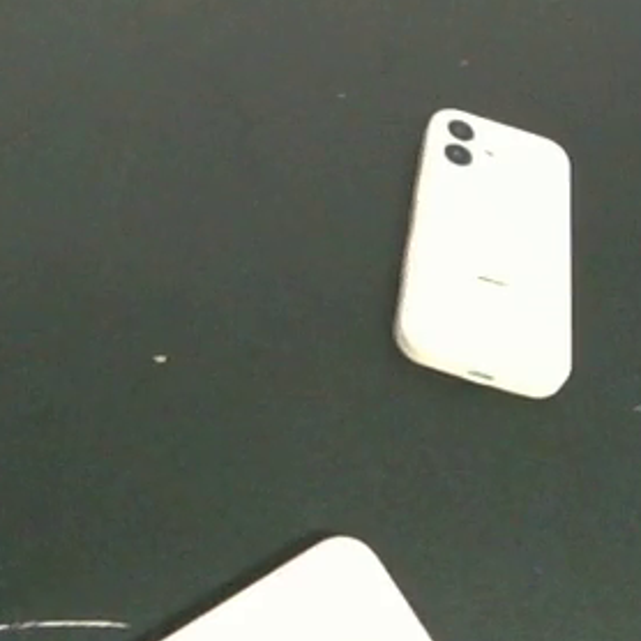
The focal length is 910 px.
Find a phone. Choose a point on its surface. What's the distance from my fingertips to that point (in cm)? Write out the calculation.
Where the fingertips would meet: pixel (277, 500), depth ~ 9.6 cm
Phone: pixel (487, 257), depth ~ 41.4 cm
Forward = object depth - fingertip depth = 41.4 - 9.6 = 31.8 cm
Right of the fingertips ~ 9.8 cm
Down from the fingertips ~ -0.2 cm
Total distance = sqrt(forward**2 + right**2 + down**2) = sqrt(31.8**2 + 9.8**2 + (-0.2)**2) = 33.3 cm
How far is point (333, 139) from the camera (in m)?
0.46
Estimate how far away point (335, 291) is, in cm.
39.9
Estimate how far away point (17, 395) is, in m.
0.34
